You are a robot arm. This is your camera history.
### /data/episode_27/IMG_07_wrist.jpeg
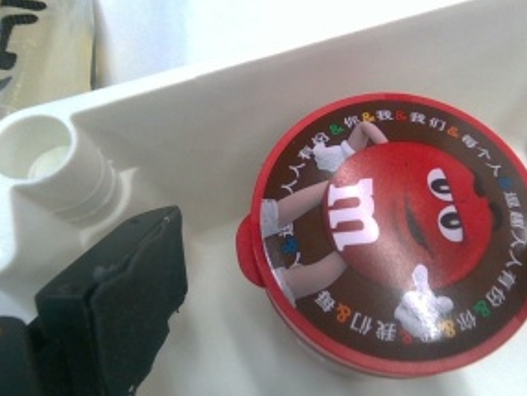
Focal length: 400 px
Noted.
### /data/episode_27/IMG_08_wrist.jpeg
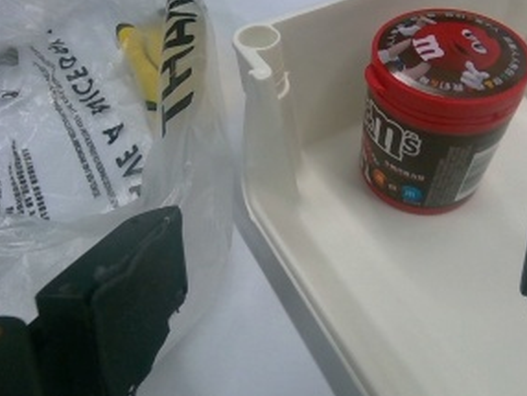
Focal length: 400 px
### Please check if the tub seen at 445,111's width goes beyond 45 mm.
Yep

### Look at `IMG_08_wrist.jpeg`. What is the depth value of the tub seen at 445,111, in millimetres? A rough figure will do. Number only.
148

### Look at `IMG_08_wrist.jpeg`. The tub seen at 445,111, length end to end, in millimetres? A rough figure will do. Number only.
92

